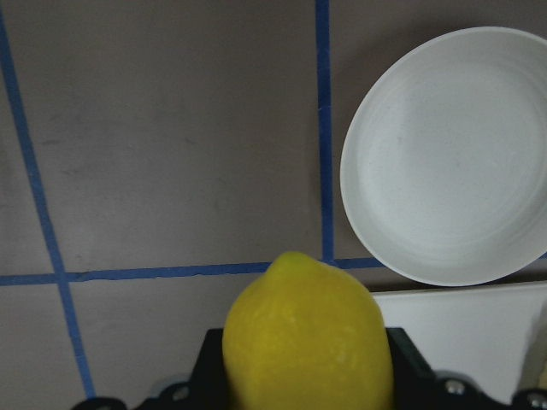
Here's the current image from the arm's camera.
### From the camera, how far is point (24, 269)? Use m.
0.349 m.

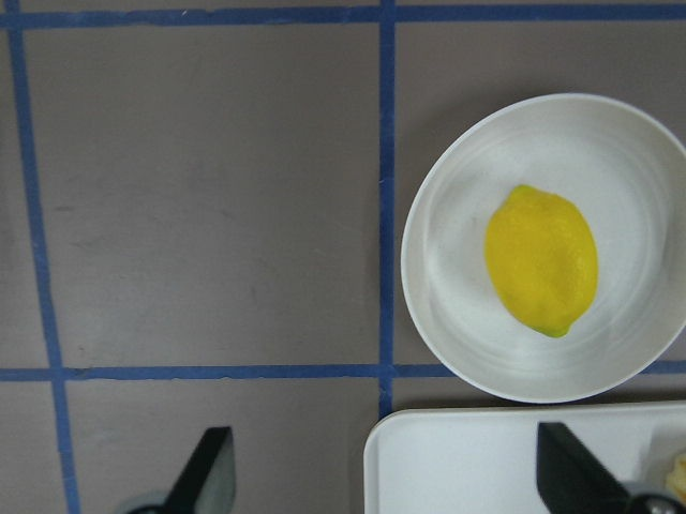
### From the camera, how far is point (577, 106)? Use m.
0.300 m.

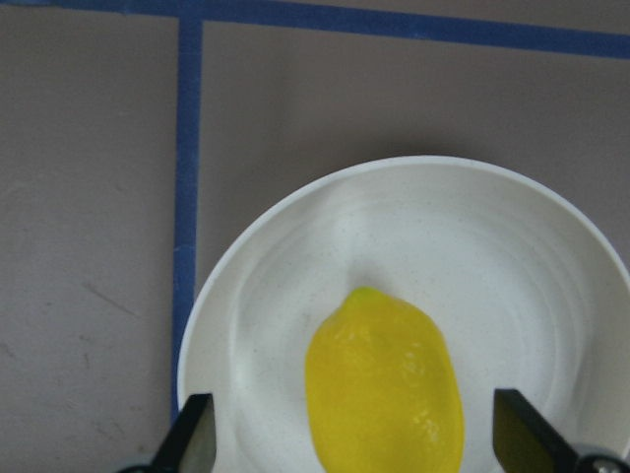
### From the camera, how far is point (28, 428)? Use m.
0.223 m.

